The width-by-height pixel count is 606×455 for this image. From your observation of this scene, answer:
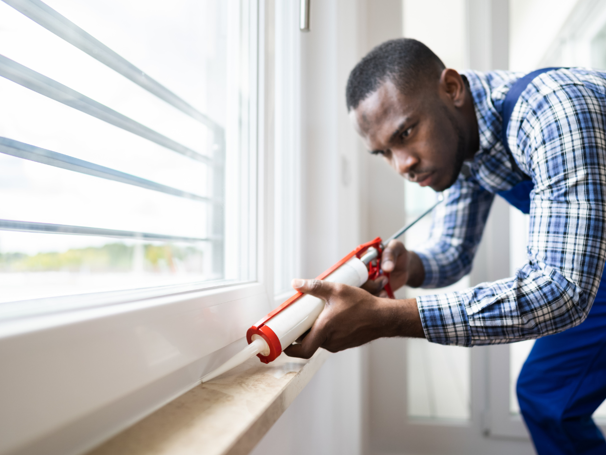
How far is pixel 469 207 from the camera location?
121 cm

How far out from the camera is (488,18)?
1531mm

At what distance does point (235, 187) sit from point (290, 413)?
40 cm

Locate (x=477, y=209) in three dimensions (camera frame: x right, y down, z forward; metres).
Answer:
(0.51, -0.05, 1.22)

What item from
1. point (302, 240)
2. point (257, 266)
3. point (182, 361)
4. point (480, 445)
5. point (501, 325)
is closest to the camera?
point (182, 361)

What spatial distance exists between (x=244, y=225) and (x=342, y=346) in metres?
0.27

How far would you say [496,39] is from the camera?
1.53m

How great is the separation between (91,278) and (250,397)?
0.99 feet

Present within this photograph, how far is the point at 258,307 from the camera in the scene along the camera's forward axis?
687 mm

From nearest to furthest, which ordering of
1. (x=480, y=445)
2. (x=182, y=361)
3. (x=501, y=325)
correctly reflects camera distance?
(x=182, y=361) < (x=501, y=325) < (x=480, y=445)

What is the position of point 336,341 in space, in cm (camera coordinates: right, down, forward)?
(5, 16, 59)

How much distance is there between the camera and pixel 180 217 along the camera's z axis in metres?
0.68

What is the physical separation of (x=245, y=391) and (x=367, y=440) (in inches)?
51.6

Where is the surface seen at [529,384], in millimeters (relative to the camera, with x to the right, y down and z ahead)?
(601, 416, 1102)

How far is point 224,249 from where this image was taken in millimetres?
745

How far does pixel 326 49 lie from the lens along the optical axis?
3.57 ft

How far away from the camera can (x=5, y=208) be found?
1.11ft

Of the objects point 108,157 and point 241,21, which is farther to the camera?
point 241,21

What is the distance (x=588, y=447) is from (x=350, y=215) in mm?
849

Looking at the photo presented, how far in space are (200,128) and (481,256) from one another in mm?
1214

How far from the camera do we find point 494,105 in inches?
35.1

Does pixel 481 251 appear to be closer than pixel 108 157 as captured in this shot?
No

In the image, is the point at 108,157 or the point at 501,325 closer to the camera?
the point at 108,157
